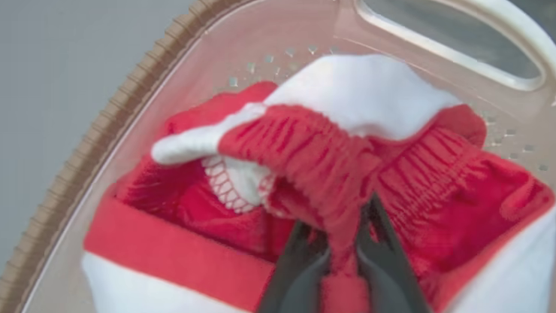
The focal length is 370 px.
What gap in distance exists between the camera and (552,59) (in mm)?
149

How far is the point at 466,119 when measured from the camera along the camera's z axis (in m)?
0.114

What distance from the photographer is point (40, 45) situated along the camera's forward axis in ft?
1.289

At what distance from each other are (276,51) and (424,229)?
0.475 feet

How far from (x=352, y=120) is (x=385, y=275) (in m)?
0.041

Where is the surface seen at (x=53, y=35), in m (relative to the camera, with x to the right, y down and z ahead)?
(-0.216, -0.117, 0.394)

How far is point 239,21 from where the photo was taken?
0.631ft

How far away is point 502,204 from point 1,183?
0.412m

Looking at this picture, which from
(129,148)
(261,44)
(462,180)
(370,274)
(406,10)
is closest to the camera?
(370,274)

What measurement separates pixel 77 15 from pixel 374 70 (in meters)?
0.387

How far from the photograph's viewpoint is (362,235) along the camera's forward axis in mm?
79

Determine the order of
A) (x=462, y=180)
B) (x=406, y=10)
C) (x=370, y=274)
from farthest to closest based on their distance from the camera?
(x=406, y=10) → (x=462, y=180) → (x=370, y=274)

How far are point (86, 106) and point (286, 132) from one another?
341 mm

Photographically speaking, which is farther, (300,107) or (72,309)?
(72,309)

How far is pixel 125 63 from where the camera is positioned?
37.4 centimetres

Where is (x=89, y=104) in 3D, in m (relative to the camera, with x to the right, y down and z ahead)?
(-0.173, -0.047, 0.370)

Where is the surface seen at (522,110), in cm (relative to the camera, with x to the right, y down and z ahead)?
(13.1, -2.5, 18.3)

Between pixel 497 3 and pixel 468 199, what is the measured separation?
0.306 ft

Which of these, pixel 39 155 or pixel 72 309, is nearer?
pixel 72 309

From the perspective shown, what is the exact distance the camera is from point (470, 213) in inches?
3.93

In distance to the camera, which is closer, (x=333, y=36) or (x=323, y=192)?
(x=323, y=192)

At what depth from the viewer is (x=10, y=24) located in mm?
404

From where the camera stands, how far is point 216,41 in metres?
0.191
